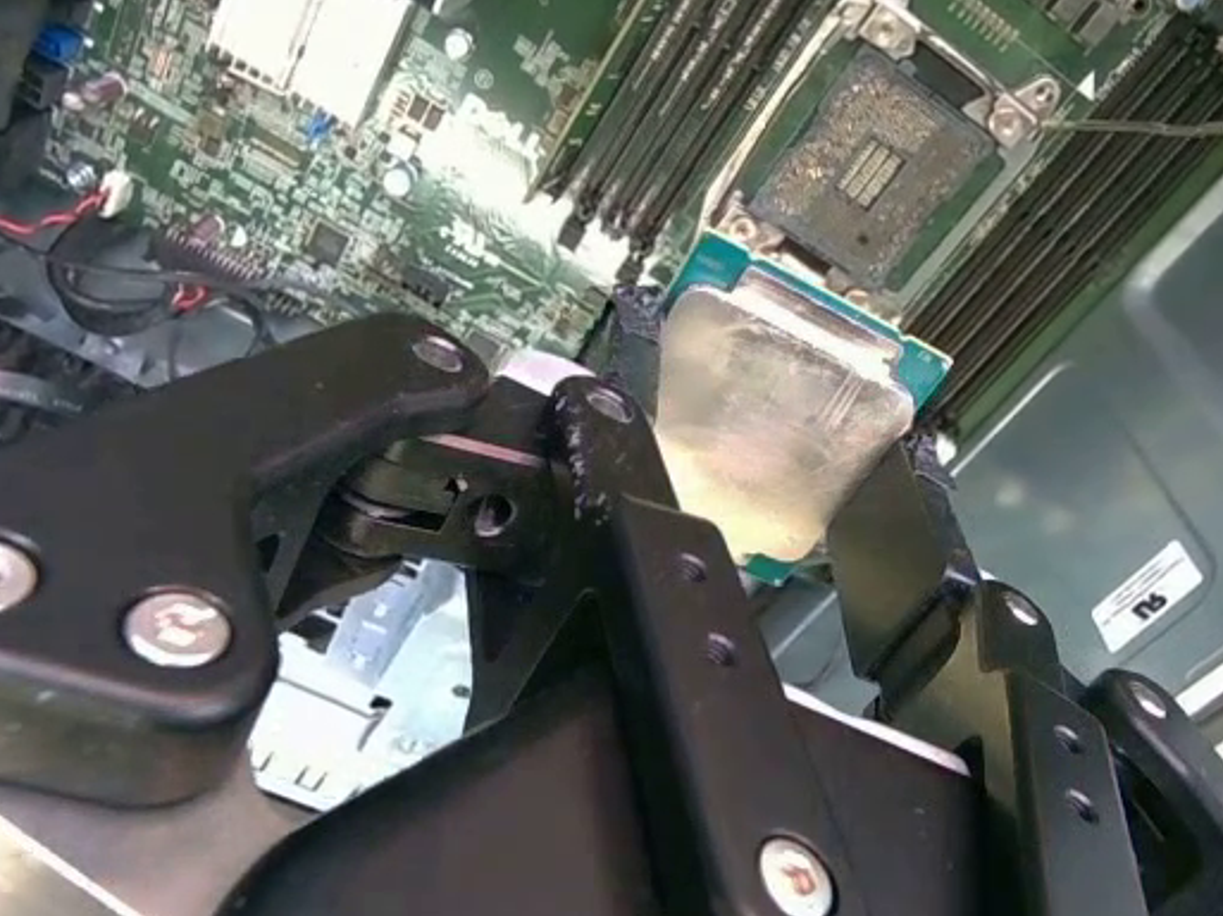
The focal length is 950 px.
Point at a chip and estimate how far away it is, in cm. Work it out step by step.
Location: (885, 151)
Edge pixels: (816, 254), (931, 95)
Size in pixels = sqrt((931 - 816)^2 + (254 - 95)^2) = 196 px
Physical size: about 5.7 cm
Distance = focal length * physical size / size in pixels = 950 * 5.7 / 196 = 27.6 cm
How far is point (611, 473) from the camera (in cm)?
9.9
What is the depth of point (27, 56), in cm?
24.6
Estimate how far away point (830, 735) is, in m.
0.086
